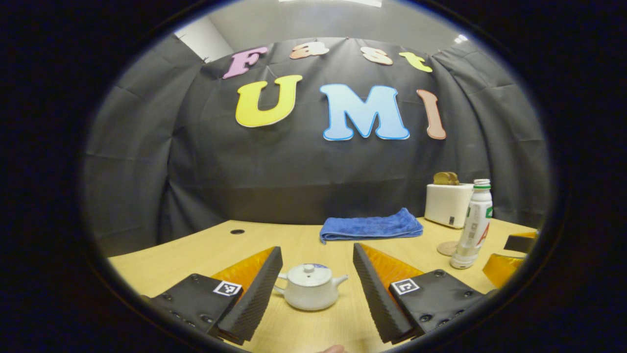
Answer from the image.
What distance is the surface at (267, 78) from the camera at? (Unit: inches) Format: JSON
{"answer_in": 25.3}
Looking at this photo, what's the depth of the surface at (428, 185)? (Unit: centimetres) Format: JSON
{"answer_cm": 52.8}
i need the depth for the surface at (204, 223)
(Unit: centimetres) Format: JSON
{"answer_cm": 65.6}
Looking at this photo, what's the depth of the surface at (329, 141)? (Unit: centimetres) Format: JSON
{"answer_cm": 59.5}
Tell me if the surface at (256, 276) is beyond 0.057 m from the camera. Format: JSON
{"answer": true}
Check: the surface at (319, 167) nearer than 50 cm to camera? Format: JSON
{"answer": false}
